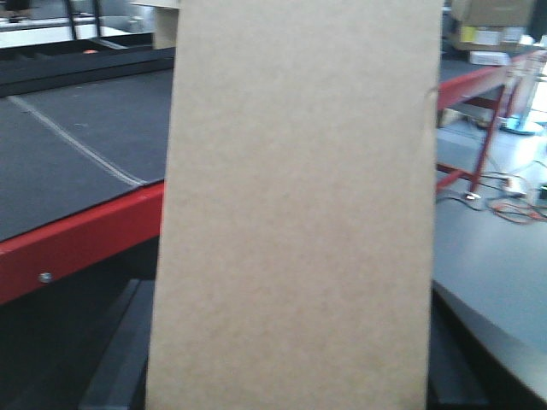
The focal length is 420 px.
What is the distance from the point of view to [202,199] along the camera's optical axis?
0.078 metres

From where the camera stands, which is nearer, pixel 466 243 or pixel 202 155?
pixel 202 155

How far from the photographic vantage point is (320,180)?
0.248 ft

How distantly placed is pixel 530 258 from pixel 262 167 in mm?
1826

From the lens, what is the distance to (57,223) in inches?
27.15

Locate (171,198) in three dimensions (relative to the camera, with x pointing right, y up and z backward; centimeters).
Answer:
(-1.9, -0.1, -7.8)

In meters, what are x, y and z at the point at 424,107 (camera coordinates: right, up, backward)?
(0.026, 0.015, -0.074)

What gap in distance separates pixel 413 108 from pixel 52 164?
0.949 m

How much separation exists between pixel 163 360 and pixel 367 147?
0.177 ft

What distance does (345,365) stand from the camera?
0.076 m

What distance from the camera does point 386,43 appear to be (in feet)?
0.244

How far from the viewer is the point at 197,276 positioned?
0.255 feet

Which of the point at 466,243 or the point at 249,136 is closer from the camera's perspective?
the point at 249,136

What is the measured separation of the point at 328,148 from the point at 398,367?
1.63 inches

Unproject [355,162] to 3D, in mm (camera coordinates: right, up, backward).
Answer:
(15, 5, -75)

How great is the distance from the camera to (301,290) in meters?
0.076

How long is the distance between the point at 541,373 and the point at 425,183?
0.035m

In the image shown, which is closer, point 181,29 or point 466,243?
point 181,29

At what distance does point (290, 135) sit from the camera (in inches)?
2.97

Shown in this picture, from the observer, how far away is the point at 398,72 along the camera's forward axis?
7.4 cm

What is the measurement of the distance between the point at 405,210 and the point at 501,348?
1.14 inches
